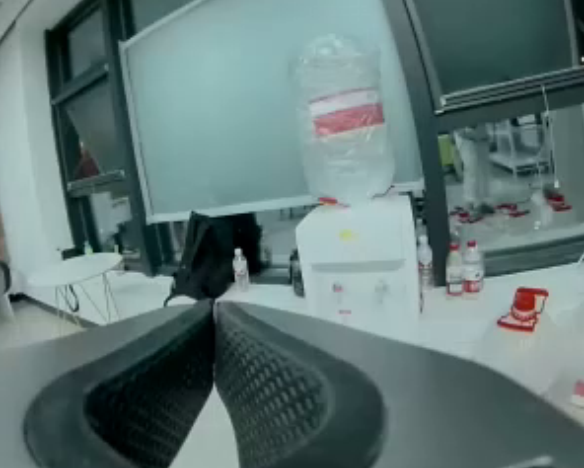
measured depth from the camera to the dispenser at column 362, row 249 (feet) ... 2.8
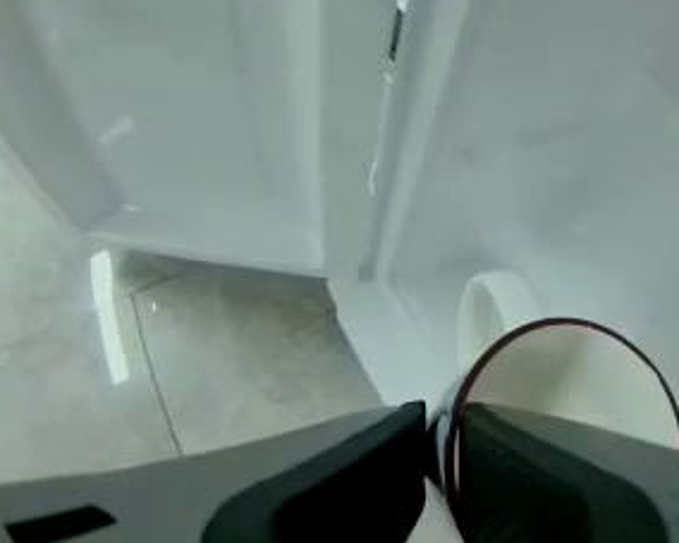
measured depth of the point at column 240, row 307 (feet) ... 1.3
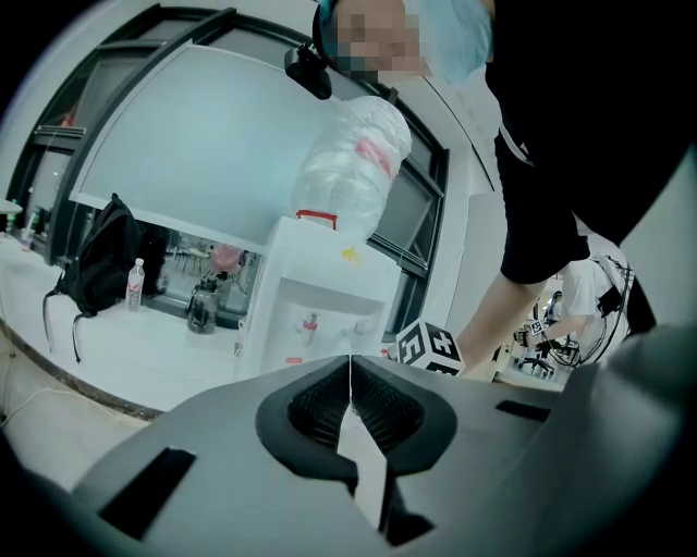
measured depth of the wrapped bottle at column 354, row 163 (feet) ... 1.2
